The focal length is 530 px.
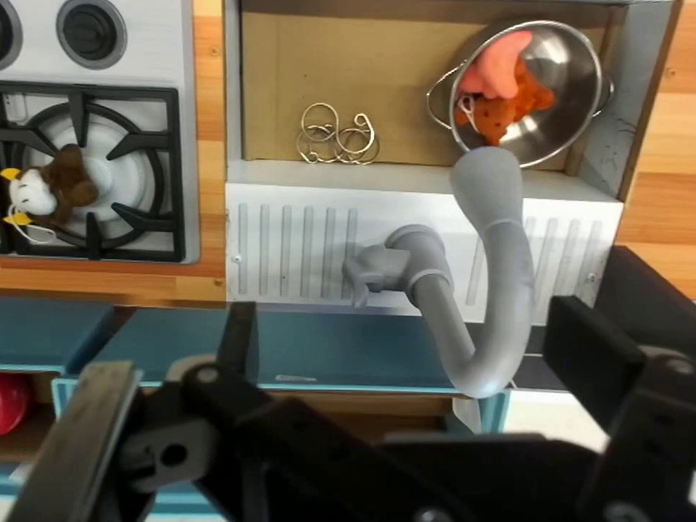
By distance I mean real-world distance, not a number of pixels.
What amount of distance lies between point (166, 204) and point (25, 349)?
0.15 meters

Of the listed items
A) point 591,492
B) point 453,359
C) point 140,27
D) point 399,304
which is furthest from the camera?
point 399,304

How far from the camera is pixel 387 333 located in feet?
1.26

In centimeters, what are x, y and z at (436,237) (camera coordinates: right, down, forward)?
(7.1, -1.9, 43.7)

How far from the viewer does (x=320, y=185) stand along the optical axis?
1.420ft

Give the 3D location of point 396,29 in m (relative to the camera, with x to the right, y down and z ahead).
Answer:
(0.042, -0.201, 0.464)

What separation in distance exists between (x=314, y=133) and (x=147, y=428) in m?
0.42

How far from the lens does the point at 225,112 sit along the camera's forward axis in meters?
0.40

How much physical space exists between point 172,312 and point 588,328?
0.32 meters

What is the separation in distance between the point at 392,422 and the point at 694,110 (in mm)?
319

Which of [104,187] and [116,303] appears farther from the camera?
[116,303]

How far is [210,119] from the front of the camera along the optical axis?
403mm

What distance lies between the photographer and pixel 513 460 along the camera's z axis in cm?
9.2

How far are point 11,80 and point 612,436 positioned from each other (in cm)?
43.0

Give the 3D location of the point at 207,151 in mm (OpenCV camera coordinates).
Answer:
(-110, -86, 411)

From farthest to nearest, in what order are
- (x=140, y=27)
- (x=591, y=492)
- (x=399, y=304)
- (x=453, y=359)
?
(x=399, y=304) > (x=140, y=27) > (x=453, y=359) > (x=591, y=492)

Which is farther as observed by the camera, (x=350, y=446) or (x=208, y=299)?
(x=208, y=299)

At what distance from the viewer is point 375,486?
0.242 ft

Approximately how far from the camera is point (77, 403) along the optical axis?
0.323 feet

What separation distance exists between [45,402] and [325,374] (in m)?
0.21

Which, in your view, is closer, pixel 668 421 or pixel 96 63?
pixel 668 421

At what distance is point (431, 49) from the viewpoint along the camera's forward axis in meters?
0.47

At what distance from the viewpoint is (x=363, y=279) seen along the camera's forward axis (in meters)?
0.39
